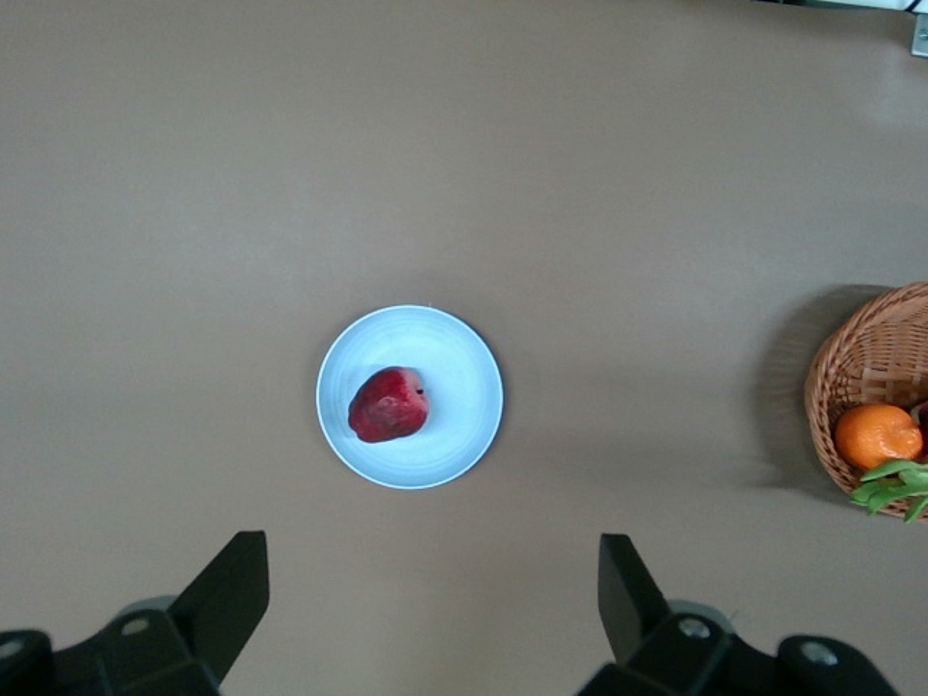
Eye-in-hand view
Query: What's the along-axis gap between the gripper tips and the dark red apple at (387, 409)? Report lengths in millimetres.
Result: About 394 millimetres.
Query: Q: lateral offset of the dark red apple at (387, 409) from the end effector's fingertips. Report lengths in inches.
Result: It's 2.8 inches to the left.
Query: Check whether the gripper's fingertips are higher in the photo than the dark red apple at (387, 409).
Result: No.
